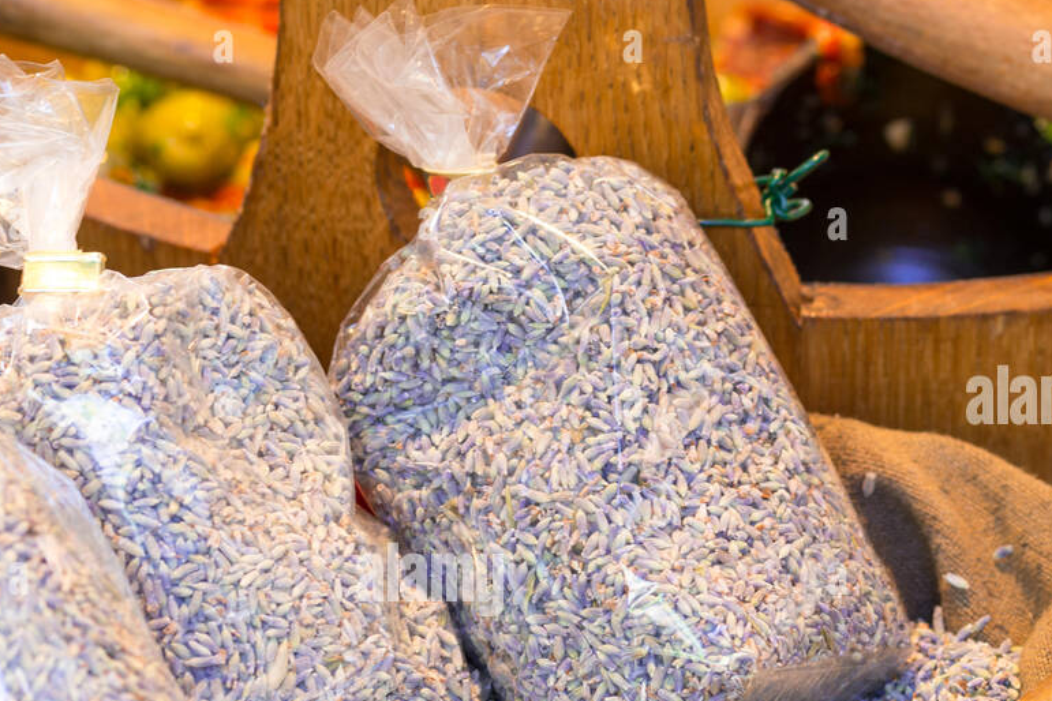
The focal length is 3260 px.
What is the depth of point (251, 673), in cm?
50.1
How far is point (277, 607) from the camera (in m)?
0.502
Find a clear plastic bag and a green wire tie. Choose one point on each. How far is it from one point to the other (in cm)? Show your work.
Clear plastic bag: pixel (224, 523), depth ≈ 50.3 cm
Green wire tie: pixel (772, 199), depth ≈ 60.1 cm
Difference in the image plane ≈ 11.4 cm
Depth difference = 60.1 - 50.3 = 9.8 cm
Distance = √(difference in the image plane² + depth difference²) = √(11.4² + 9.8²) = 15.0 cm
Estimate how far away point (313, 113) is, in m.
0.575
